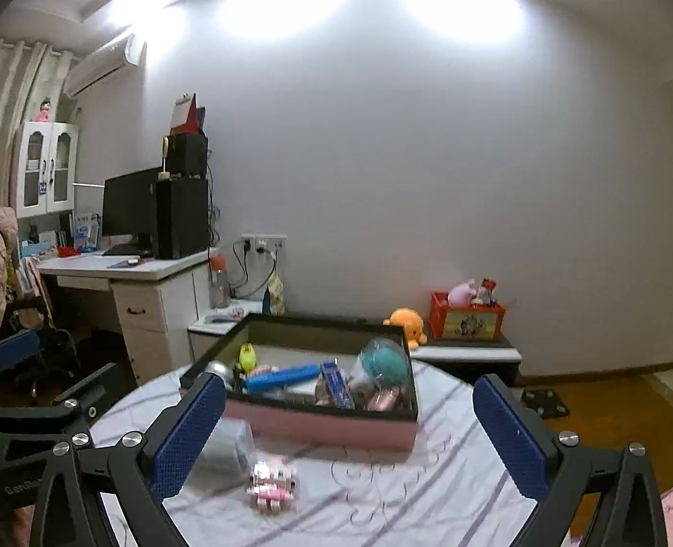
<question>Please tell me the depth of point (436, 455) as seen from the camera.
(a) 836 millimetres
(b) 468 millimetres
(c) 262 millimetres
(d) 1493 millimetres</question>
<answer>(c) 262 millimetres</answer>
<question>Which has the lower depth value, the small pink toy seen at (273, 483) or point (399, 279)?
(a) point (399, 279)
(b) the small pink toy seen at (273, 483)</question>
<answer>(b) the small pink toy seen at (273, 483)</answer>
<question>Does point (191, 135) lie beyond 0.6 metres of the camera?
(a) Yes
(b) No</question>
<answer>(a) Yes</answer>
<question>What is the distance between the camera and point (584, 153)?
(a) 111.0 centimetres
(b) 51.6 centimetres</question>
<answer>(a) 111.0 centimetres</answer>
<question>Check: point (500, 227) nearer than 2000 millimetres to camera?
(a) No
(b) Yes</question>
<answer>(b) Yes</answer>
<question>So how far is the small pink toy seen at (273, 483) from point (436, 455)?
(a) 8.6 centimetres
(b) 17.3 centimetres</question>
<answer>(b) 17.3 centimetres</answer>
